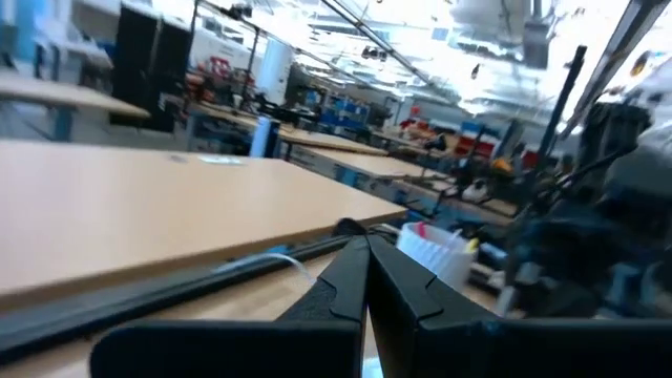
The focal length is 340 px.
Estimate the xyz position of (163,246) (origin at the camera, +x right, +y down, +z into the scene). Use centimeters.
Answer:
(-28.7, 8.9, 55.5)

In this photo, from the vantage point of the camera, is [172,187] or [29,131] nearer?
[172,187]

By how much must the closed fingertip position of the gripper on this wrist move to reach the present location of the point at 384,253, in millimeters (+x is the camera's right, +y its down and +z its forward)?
(2, -3, -21)

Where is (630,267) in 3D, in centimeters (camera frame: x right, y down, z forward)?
(26.6, 6.9, 30.6)

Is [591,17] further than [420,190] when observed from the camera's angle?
Yes

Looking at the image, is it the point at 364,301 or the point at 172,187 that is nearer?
the point at 364,301

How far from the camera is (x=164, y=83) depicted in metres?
3.563

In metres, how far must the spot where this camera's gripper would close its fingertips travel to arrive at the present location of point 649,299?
0.325

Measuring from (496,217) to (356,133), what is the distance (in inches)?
133.65

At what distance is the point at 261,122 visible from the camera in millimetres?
2406

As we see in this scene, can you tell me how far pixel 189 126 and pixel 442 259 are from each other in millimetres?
3470

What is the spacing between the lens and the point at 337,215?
1002mm

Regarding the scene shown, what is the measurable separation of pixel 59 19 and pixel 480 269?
4.949m

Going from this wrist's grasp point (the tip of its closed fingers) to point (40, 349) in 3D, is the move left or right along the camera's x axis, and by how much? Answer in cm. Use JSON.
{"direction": "left", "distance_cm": 27.0}

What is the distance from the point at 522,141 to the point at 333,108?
2963mm

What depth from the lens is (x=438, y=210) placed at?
2.149 meters

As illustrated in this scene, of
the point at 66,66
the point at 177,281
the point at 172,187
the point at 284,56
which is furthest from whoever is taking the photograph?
the point at 284,56

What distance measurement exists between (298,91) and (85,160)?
3752 mm

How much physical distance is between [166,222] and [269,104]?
3735mm

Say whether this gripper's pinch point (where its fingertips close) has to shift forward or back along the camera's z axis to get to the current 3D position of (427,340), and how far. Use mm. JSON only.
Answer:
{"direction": "back", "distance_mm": 54}

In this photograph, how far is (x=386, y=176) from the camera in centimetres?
227.5

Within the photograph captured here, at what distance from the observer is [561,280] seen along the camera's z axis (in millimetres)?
337

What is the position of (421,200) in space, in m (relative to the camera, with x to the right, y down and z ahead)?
(0.534, 0.053, 2.179)

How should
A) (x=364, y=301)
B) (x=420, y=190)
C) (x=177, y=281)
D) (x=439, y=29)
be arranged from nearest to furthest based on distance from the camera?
1. (x=364, y=301)
2. (x=177, y=281)
3. (x=420, y=190)
4. (x=439, y=29)

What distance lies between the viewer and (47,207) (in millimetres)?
572

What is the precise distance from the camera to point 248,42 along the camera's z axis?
4.627 meters

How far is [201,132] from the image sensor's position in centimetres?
354.9
